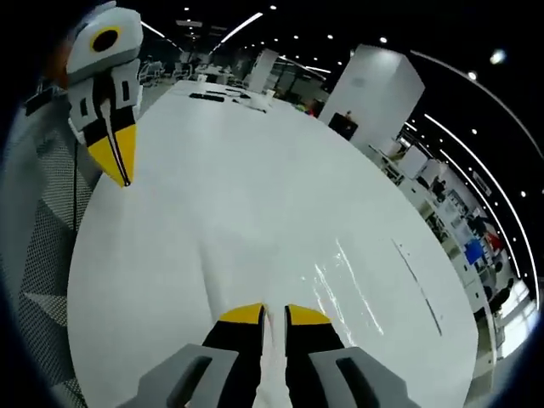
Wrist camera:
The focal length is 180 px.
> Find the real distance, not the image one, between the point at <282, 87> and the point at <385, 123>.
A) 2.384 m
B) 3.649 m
B
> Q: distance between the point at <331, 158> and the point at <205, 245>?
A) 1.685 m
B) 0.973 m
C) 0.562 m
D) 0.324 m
C
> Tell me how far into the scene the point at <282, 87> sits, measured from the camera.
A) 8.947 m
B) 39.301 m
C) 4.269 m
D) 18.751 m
C
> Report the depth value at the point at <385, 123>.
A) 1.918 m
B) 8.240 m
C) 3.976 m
A
